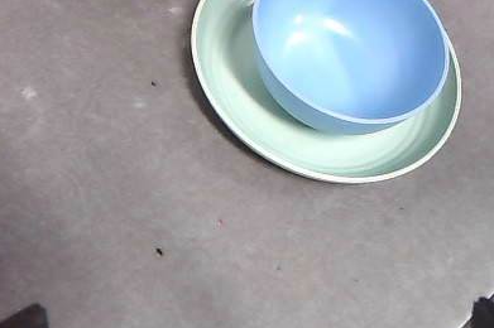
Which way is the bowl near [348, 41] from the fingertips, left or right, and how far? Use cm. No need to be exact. right: 7 cm
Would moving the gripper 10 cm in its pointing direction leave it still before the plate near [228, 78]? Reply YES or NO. YES
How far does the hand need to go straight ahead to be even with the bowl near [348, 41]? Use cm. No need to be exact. approximately 35 cm
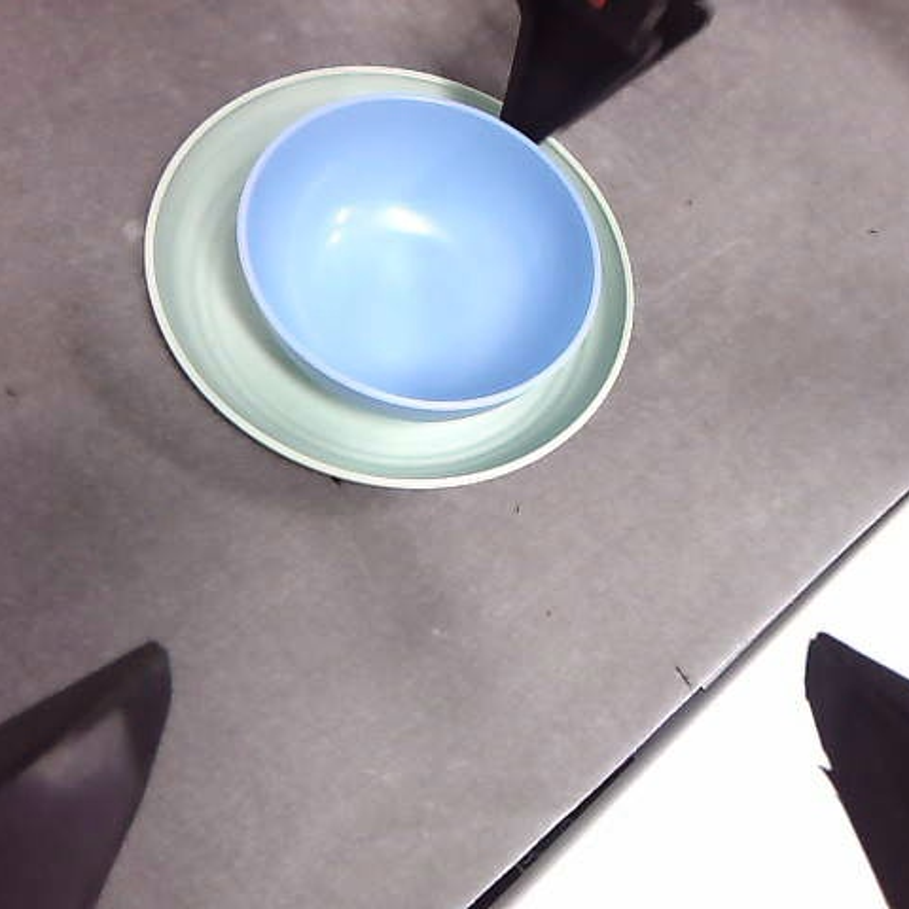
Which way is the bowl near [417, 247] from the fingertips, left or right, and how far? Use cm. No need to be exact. left: 3 cm
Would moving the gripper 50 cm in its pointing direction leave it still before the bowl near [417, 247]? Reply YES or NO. NO
